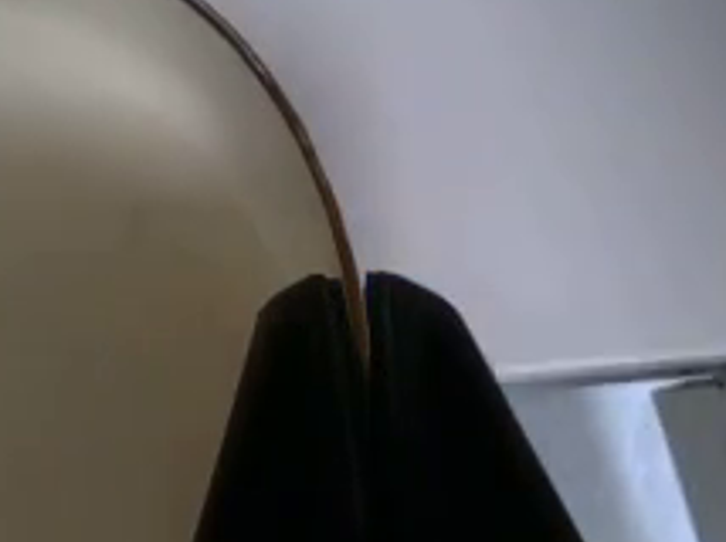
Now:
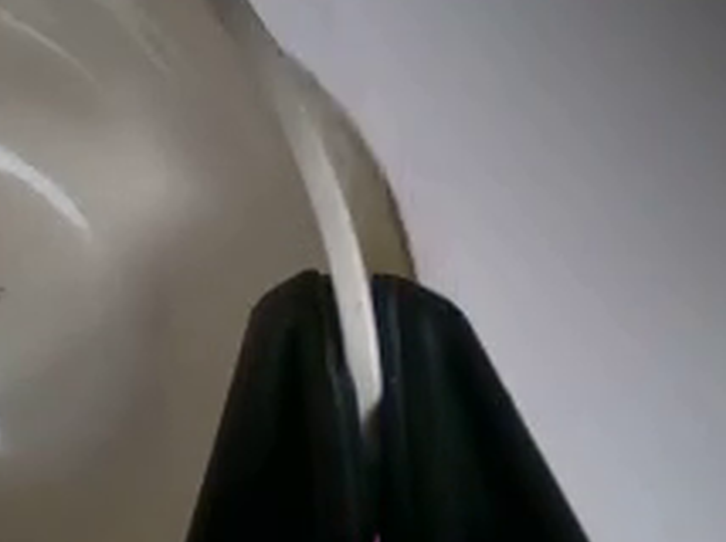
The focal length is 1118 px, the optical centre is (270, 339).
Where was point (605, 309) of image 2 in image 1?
[624, 66]
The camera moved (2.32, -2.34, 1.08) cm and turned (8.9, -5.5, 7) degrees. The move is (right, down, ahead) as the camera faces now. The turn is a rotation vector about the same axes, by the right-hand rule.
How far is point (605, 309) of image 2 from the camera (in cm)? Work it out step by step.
In image 1: (624, 66)
Lens distortion: small
Corrected for the turn = (624, 66) rotated by (-8.9, 5.5, -7) degrees = (708, 191)
Disparity in y = 191 − 309 = -118 px
Pixels from centre = 191 − 339 = -148 px
Depth = (focal length × move down − pixels from centre × move ahead) ÷ disparity = (1118 × (-2.34) − (-148) × 1.08) ÷ (-118) = (-2616.12 − (-159.84)) ÷ (-118) = -2456.28 ÷ (-118) = 20.8 cm
